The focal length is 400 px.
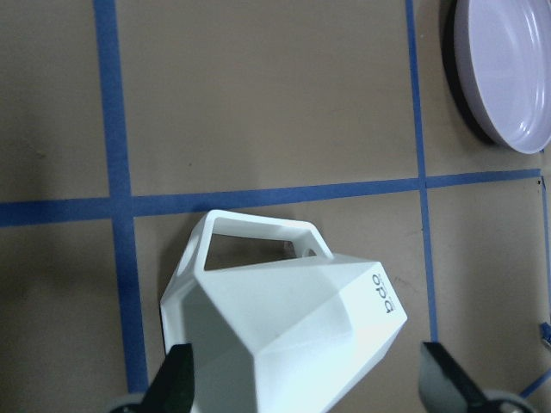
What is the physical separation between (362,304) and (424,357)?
0.050 m

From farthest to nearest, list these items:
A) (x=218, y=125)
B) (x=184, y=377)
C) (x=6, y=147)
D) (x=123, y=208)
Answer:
(x=218, y=125) > (x=123, y=208) > (x=6, y=147) > (x=184, y=377)

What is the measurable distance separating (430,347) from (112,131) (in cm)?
16.4

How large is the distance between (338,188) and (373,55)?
0.349ft

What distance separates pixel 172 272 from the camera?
202 mm

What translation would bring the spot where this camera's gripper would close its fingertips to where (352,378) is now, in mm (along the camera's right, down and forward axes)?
(20, 17, 15)

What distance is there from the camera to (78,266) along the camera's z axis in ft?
0.581

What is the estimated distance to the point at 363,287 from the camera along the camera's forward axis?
0.198 meters

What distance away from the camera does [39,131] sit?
0.170m

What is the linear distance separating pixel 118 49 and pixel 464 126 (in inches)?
12.02

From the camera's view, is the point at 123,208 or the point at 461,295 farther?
the point at 461,295

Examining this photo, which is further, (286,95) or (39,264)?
(286,95)

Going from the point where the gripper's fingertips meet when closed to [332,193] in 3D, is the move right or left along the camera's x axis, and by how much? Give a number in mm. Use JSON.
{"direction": "right", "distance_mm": 24}

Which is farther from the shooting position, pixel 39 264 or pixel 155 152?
pixel 155 152

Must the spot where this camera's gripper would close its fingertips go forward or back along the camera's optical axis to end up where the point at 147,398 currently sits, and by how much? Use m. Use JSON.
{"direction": "back", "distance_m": 0.050}

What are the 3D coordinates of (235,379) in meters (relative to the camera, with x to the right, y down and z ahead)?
(-0.017, 0.065, 0.150)

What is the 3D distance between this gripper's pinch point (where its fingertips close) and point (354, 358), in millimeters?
29

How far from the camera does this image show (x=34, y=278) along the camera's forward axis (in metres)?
0.167

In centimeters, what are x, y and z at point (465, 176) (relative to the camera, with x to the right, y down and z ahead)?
(17.2, -2.7, 36.7)

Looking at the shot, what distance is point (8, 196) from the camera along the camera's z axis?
0.162 metres

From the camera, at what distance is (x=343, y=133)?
0.276 m

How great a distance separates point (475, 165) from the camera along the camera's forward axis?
1.240ft

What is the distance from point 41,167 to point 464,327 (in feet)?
1.162

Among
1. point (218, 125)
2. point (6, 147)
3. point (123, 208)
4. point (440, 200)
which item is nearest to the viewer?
point (6, 147)

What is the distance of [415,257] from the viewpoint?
0.321 metres

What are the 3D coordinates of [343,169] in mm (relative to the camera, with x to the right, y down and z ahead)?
(45, -26, 276)

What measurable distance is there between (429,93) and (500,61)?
0.432 ft
